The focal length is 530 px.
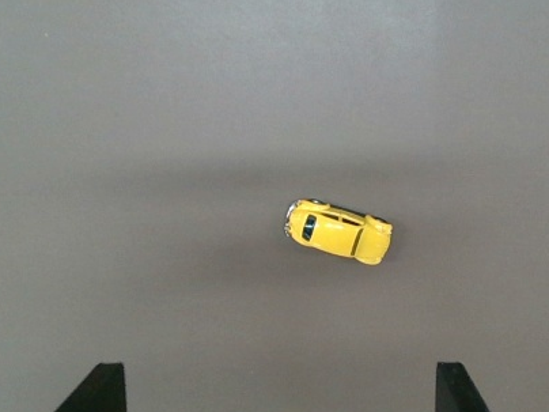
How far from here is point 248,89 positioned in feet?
1.71

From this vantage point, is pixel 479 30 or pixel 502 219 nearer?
pixel 479 30

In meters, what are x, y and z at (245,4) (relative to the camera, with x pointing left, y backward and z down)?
(0.028, -0.502, -0.195)

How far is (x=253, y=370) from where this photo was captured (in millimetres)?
599

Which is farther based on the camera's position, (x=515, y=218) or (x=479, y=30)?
(x=515, y=218)

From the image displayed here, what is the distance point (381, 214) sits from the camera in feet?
1.80

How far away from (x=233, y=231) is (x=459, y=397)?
0.44 meters

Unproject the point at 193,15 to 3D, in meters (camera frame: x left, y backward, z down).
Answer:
(0.078, -0.507, -0.185)

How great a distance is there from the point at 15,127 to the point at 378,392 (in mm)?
479

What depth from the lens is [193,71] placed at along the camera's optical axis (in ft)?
1.71

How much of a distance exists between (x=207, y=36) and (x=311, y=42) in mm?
102

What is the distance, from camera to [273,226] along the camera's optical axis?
55.7cm

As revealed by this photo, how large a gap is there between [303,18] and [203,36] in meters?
0.10

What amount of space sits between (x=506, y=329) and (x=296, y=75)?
1.182 ft

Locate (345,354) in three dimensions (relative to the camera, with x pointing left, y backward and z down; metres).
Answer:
(-0.080, -0.589, 0.163)

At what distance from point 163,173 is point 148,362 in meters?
0.21

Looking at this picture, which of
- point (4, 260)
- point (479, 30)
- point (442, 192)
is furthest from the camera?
point (4, 260)

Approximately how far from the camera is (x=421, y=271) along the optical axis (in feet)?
1.84

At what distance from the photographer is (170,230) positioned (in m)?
0.56

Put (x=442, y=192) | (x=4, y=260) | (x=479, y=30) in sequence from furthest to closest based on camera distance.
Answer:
(x=4, y=260) > (x=442, y=192) > (x=479, y=30)

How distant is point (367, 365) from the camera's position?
0.59 meters

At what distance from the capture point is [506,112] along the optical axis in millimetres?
516

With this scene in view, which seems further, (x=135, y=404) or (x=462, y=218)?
(x=135, y=404)
